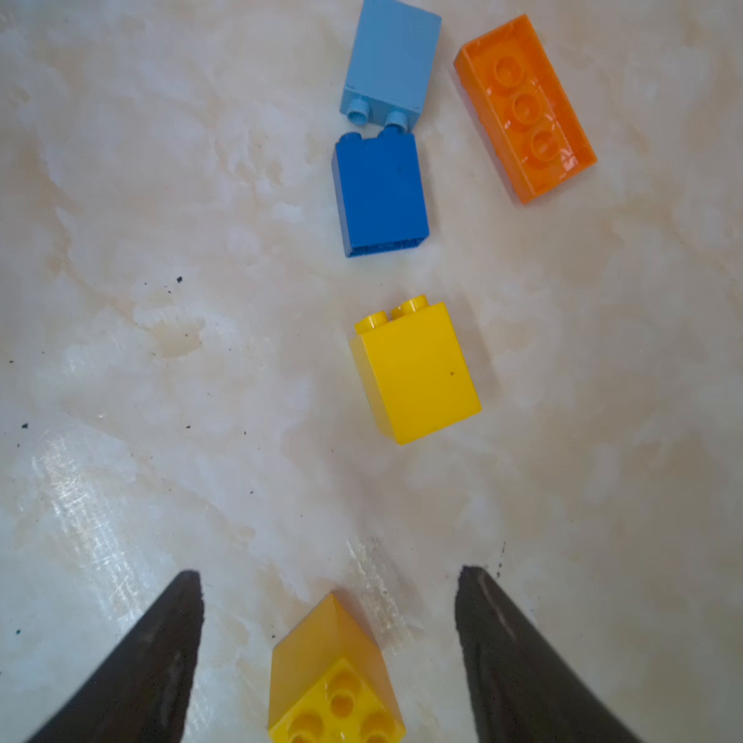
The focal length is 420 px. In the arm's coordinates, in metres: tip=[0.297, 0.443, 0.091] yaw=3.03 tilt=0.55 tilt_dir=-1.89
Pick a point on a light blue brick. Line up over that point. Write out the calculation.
Light blue brick: pixel (395, 44)
Spot straight below the gripper: (306, 506)
Offset right in the image ≈ 0.032 m
Offset up in the image ≈ 0.172 m
Image right, in the arm's axes = (cos(yaw), sin(yaw)) = (cos(3.03), sin(3.03)) = (-0.994, 0.111)
Image up, in the arm's axes = (-sin(yaw), cos(yaw)) = (-0.111, -0.994)
Move = offset right × image right + offset up × image up = 0.032 × (-0.994, 0.111) + 0.172 × (-0.111, -0.994) = (-0.051, -0.167) m
New position = tip + move = (0.297, 0.443) + (-0.051, -0.167) = (0.246, 0.276) m
Length of the move = √((-0.051)² + (-0.167)²) = 0.175 m
Lined up already (within 0.02 m)? 0.175 ≥ 0.02, so no
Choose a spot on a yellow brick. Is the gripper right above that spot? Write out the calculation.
Yellow brick: pixel (407, 354)
Spot straight below the gripper: (306, 506)
Offset right in the image ≈ 0.034 m
Offset up in the image ≈ 0.056 m
Image right, in the arm's axes = (cos(yaw), sin(yaw)) = (cos(3.03), sin(3.03)) = (-0.994, 0.111)
Image up, in the arm's axes = (-sin(yaw), cos(yaw)) = (-0.111, -0.994)
Move = offset right × image right + offset up × image up = 0.034 × (-0.994, 0.111) + 0.056 × (-0.111, -0.994) = (-0.040, -0.052) m
New position = tip + move = (0.297, 0.443) + (-0.040, -0.052) = (0.257, 0.391) m
Length of the move = √((-0.040)² + (-0.052)²) = 0.066 m
Lined up (within 0.02 m)? 0.066 ≥ 0.02, so no
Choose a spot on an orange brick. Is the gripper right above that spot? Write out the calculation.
Orange brick: pixel (503, 65)
Spot straight below the gripper: (306, 506)
Offset right in the image ≈ 0.080 m
Offset up in the image ≈ 0.172 m
Image right, in the arm's axes = (cos(yaw), sin(yaw)) = (cos(3.03), sin(3.03)) = (-0.994, 0.111)
Image up, in the arm's axes = (-sin(yaw), cos(yaw)) = (-0.111, -0.994)
Move = offset right × image right + offset up × image up = 0.080 × (-0.994, 0.111) + 0.172 × (-0.111, -0.994) = (-0.099, -0.162) m
New position = tip + move = (0.297, 0.443) + (-0.099, -0.162) = (0.198, 0.281) m
Length of the move = √((-0.099)² + (-0.162)²) = 0.190 m
Lined up (within 0.02 m)? 0.190 ≥ 0.02, so no
